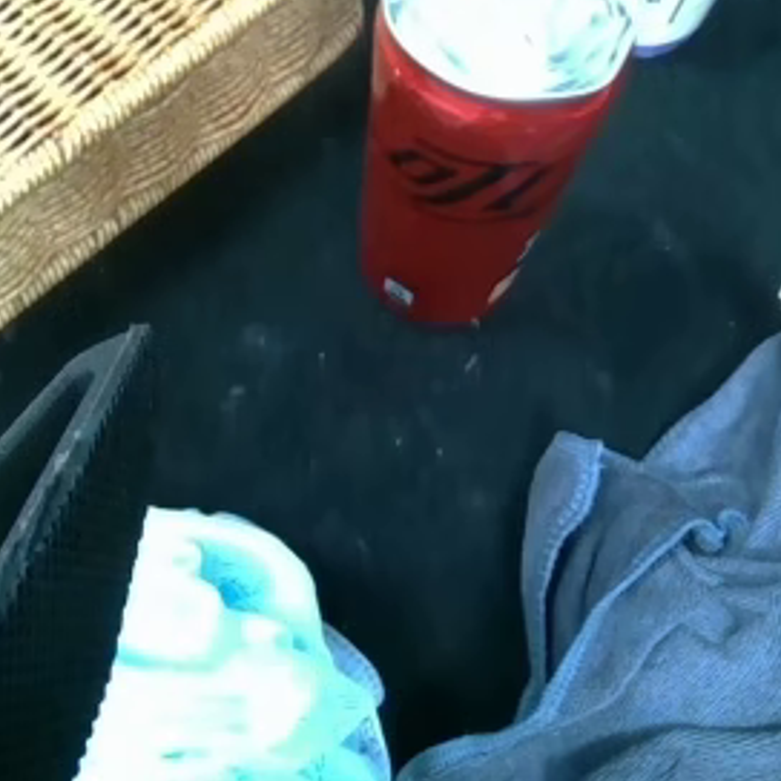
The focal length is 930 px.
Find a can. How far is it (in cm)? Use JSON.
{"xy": [501, 30], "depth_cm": 19.1}
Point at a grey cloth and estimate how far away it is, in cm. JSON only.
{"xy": [730, 661], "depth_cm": 26.0}
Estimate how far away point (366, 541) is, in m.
0.302
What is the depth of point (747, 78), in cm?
36.6
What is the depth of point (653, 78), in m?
0.360
